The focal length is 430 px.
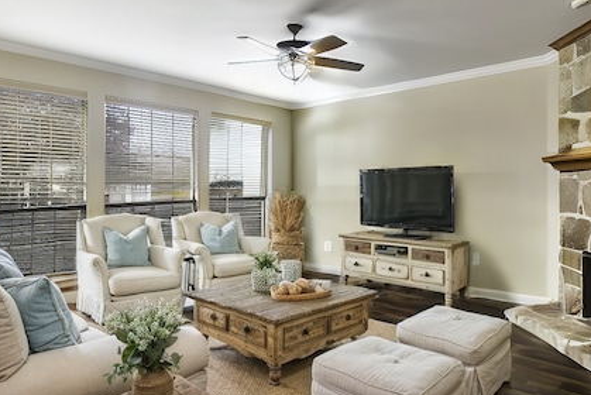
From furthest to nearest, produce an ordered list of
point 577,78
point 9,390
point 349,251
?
point 349,251
point 577,78
point 9,390

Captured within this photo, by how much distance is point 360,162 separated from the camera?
5917mm

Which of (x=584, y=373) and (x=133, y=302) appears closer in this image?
(x=584, y=373)

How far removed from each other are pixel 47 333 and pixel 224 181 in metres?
4.24

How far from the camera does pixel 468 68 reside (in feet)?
15.1

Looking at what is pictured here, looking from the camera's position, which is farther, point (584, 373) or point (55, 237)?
point (55, 237)

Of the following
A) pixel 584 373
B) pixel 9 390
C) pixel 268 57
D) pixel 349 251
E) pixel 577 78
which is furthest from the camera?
pixel 349 251

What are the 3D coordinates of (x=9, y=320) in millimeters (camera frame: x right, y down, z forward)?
(-1077, 470, 1806)

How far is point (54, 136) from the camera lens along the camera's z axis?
185 inches

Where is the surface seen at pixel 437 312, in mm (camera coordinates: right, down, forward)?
(960, 769, 2812)

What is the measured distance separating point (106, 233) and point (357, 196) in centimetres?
311

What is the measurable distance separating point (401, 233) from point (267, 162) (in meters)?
2.42

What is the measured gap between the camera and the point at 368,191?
549 cm

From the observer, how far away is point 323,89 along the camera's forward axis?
5795 mm

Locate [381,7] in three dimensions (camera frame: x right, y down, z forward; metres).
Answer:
(0.65, -1.41, 3.16)

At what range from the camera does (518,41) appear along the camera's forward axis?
3.71 meters

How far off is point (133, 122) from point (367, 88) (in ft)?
9.47

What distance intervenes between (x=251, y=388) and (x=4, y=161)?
130 inches

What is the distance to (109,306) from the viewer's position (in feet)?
12.8

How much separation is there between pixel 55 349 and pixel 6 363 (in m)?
0.23

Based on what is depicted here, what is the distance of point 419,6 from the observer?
3.10 m

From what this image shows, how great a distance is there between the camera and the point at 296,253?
20.2 feet
